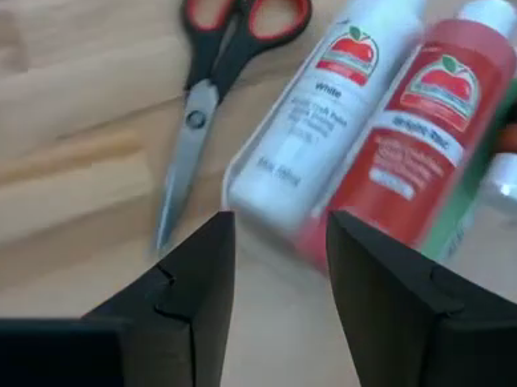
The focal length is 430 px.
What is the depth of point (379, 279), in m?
0.075
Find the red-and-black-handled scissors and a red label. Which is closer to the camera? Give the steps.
Red-and-black-handled scissors: at (215, 67), depth ≈ 25.9 cm
Red label: at (351, 55), depth ≈ 20.4 cm
Compare the depths: 20.4 < 25.9
Closer to the camera: red label
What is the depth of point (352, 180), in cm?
18.6
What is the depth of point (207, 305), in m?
0.067
